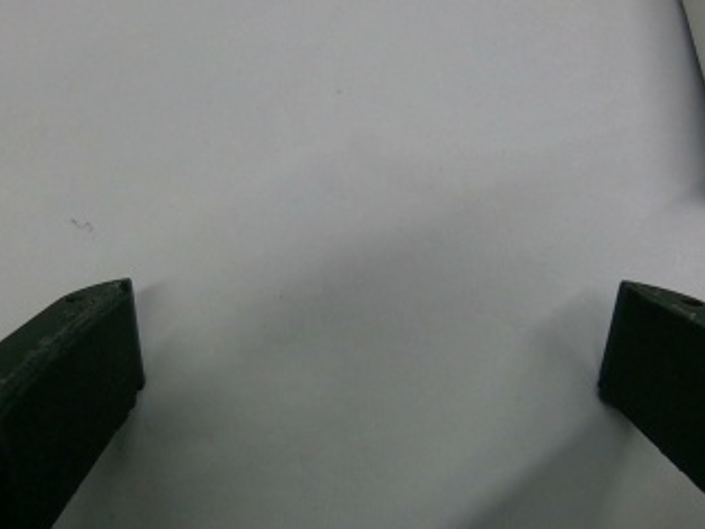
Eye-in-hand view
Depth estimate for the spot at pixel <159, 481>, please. approximately 94 mm
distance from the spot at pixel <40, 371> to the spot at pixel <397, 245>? approximately 77 mm
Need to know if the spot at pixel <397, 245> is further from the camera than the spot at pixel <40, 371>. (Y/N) Y
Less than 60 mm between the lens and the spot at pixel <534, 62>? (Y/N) N
